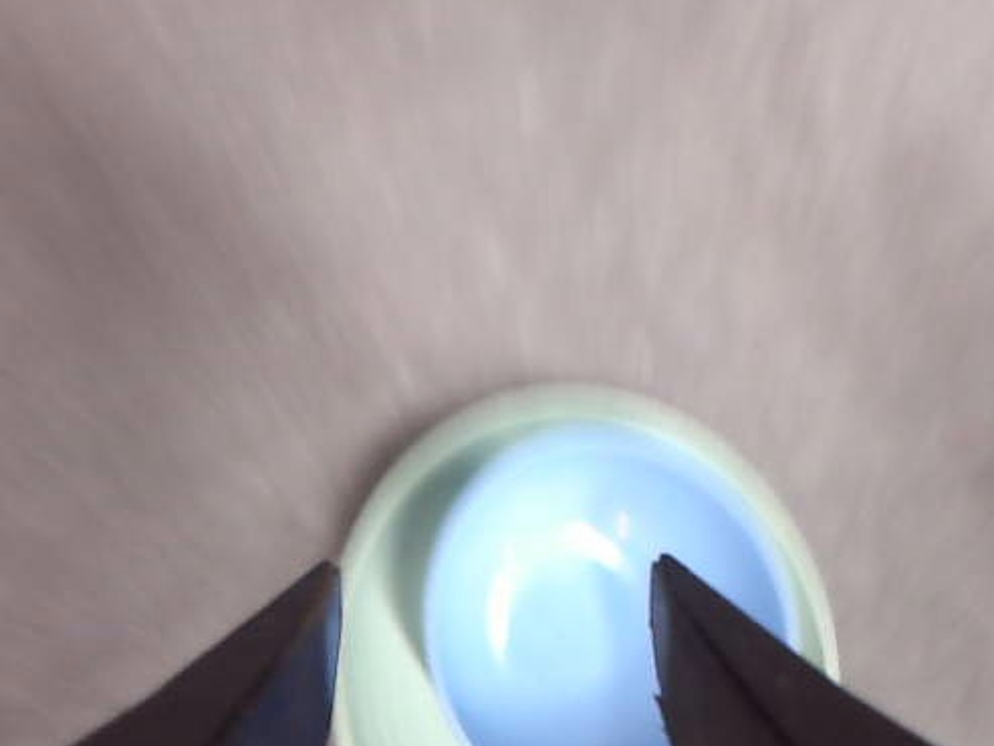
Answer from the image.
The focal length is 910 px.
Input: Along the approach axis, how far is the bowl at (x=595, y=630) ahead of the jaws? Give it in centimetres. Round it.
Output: 21 centimetres
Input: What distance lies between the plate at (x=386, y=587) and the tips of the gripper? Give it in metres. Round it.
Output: 0.24 metres
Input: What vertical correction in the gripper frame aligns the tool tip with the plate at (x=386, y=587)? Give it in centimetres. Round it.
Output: Down by 13 centimetres
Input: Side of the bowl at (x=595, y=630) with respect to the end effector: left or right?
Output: Right
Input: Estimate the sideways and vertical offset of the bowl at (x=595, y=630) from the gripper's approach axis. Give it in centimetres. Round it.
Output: Right by 4 centimetres, down by 16 centimetres
